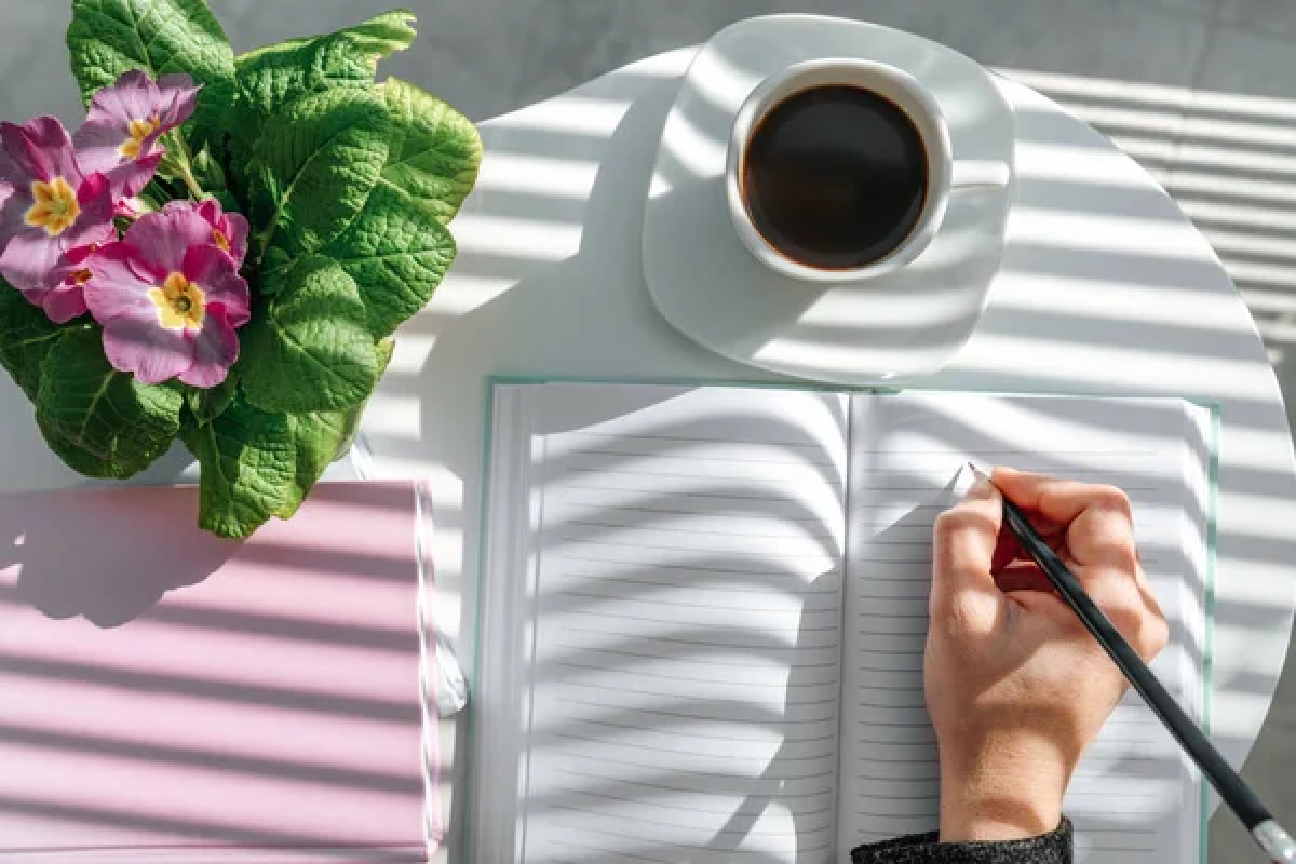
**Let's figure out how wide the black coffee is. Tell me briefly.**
7.2 centimetres, roughly.

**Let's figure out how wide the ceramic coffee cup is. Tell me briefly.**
8.5 centimetres, roughly.

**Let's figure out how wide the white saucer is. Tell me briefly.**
14.9 centimetres, roughly.

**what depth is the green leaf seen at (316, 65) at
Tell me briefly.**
Estimated at 65.4 centimetres.

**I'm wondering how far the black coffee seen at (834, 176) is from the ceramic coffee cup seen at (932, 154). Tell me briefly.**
Around 4.1 centimetres.

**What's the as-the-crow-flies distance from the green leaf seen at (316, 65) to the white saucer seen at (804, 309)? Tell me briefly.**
About 22.3 centimetres.

